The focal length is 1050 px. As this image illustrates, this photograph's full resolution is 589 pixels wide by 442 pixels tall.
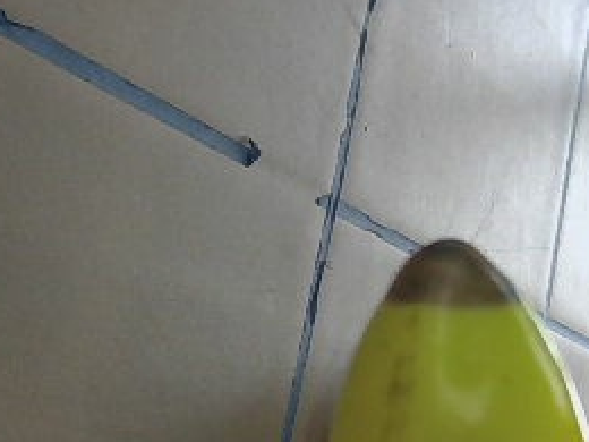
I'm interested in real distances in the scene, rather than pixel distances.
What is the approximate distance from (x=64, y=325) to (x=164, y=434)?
93 millimetres

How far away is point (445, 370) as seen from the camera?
12.8 cm

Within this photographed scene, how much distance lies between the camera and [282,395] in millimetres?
614

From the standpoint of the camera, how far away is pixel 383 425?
0.129 metres

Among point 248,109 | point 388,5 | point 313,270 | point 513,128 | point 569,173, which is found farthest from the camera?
point 569,173

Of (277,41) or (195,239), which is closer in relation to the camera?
(195,239)

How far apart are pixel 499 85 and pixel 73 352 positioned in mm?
492

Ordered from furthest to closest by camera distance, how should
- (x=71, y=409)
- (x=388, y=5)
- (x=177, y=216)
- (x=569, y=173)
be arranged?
(x=569, y=173) → (x=388, y=5) → (x=177, y=216) → (x=71, y=409)

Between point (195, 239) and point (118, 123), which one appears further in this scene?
point (195, 239)

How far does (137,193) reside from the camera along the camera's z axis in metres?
0.502

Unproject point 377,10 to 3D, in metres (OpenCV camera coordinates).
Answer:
(0.054, -0.136, 0.679)

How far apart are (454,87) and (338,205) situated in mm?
182

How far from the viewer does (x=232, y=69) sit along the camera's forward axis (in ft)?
1.825

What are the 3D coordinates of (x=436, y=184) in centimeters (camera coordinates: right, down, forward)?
(10.4, -2.7, 76.7)

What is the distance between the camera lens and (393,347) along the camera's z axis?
132 mm

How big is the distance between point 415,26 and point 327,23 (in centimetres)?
11.5

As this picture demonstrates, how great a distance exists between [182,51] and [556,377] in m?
0.412

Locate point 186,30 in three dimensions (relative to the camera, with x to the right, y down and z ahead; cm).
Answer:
(-5.3, -9.4, 52.5)

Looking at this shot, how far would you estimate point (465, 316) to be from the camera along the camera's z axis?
0.131 metres

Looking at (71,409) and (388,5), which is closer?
(71,409)

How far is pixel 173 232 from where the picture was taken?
52.6cm

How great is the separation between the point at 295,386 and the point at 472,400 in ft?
1.662

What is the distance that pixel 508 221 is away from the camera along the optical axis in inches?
34.94
